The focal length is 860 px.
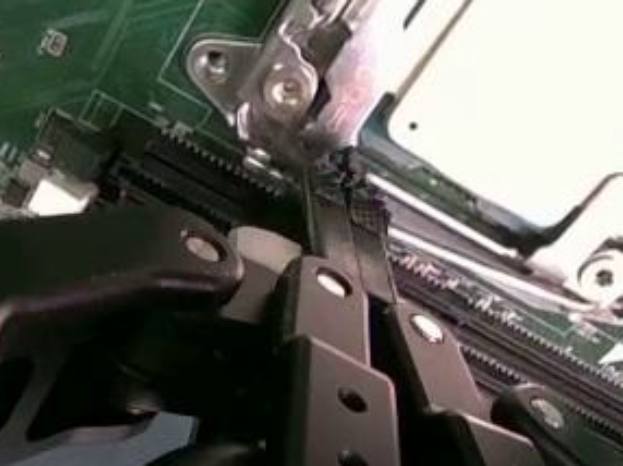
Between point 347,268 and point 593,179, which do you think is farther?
point 593,179

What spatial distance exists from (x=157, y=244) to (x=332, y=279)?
28mm

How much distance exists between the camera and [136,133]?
0.153 m

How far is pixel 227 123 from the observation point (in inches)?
6.12

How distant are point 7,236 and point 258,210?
0.073 m

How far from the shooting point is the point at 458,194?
162 millimetres

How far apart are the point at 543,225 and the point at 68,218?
9.1 cm

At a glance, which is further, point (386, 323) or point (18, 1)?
point (18, 1)

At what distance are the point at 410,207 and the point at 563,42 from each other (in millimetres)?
39

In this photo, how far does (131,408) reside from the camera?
0.352 ft

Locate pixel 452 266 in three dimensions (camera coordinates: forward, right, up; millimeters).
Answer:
(170, 27, -7)

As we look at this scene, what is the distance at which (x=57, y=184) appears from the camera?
14.3 cm

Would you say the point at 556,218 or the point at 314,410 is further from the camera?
the point at 556,218

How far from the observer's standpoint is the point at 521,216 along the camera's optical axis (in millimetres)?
156

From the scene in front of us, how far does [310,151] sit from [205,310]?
52 mm

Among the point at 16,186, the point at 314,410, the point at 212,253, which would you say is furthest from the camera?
the point at 16,186

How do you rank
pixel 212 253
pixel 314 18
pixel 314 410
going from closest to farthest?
pixel 314 410
pixel 212 253
pixel 314 18

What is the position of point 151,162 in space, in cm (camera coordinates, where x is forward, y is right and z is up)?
(15.3, -2.9, 1.3)

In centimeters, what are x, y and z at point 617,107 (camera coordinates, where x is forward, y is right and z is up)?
(14.7, 5.1, 2.1)

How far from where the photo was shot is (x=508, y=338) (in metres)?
0.177

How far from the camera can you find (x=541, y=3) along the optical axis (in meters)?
0.137

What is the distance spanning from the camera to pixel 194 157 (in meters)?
0.158

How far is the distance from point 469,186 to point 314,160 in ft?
0.090
